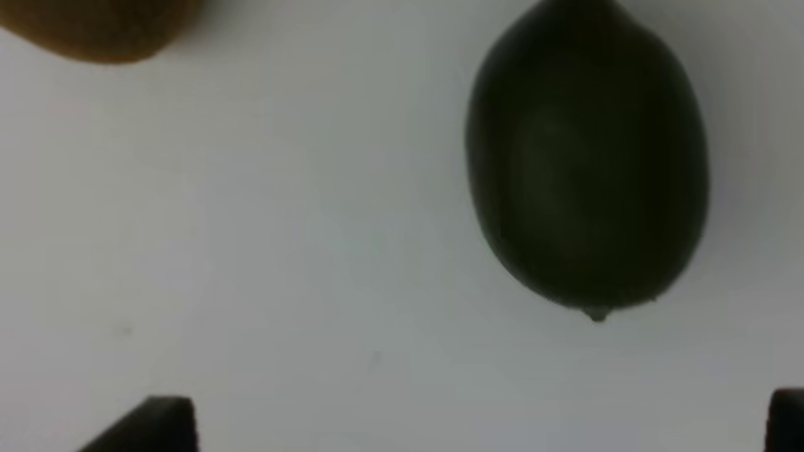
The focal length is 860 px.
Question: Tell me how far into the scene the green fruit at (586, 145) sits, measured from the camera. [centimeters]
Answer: 19.8 cm

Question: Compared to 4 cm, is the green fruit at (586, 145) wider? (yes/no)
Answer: yes

